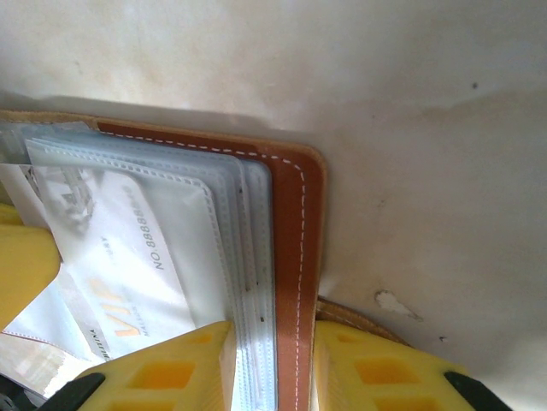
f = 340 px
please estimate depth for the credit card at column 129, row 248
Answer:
Approx. 87 millimetres
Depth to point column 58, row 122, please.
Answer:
Approx. 87 millimetres
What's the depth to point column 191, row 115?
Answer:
Approx. 74 millimetres
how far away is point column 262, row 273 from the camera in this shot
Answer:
Approx. 80 millimetres
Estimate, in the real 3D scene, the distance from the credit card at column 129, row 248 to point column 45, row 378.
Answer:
Approx. 225 millimetres
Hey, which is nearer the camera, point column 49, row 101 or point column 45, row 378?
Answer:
Point column 49, row 101
